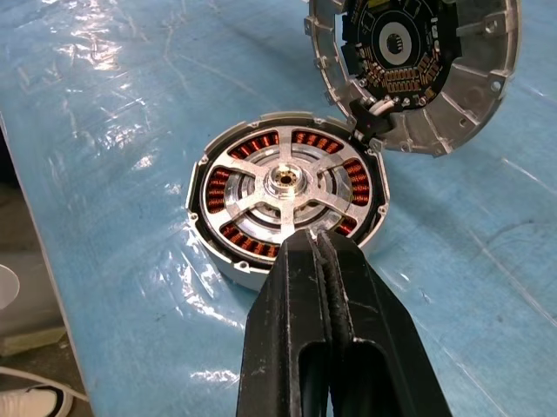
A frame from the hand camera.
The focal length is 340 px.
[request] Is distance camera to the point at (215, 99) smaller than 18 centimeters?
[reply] Nope.
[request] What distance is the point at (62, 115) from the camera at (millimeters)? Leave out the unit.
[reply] 251
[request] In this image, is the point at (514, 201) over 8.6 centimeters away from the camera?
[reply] Yep.
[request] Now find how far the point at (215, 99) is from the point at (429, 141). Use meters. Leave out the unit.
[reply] 0.152
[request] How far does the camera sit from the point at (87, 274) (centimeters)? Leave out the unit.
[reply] 17.6
